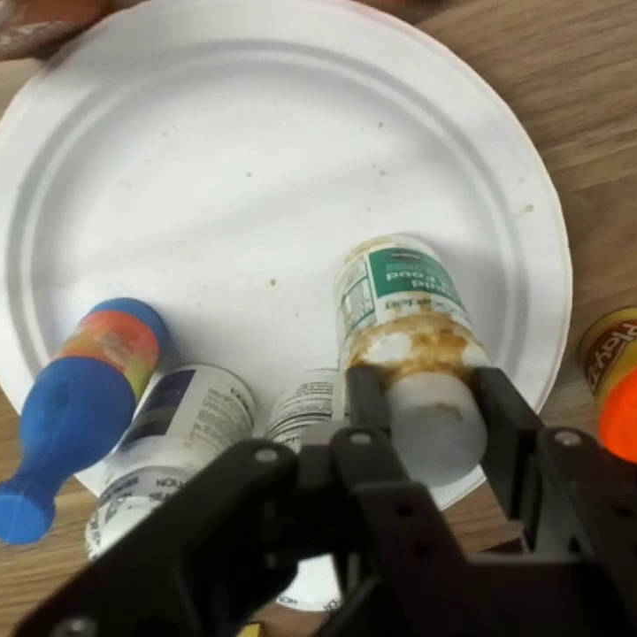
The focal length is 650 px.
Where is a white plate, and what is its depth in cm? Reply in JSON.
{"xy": [246, 134], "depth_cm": 22.7}
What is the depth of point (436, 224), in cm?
23.6
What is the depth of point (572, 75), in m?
0.213
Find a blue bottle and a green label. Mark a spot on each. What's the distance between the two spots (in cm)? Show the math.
Blue bottle: at (92, 381), depth ~ 20.1 cm
Green label: at (407, 271), depth ~ 20.4 cm
Gap in the image plane ~ 10.4 cm
Depth gap = 20.4 - 20.1 = 0.3 cm
Distance = sqrt(gap in the image plane**2 + depth gap**2) = sqrt(10.4**2 + 0.3**2) = 10.4 cm
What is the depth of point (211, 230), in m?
0.244
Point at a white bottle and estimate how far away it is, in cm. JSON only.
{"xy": [195, 418], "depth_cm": 22.9}
